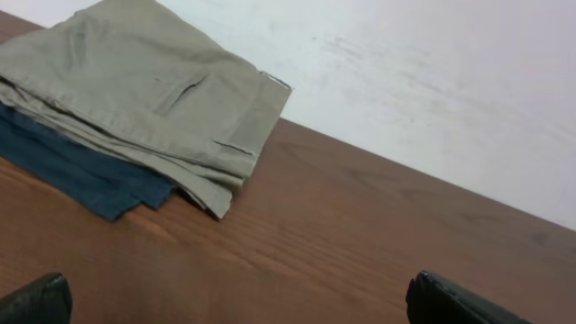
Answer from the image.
Relative to the jaws, the side-to-side position of the dark cloth at (104, 181) is 12.1 centimetres left.
Measured along the approach axis, the fingertips are short of the dark cloth at (104, 181) by 20.8 centimetres.
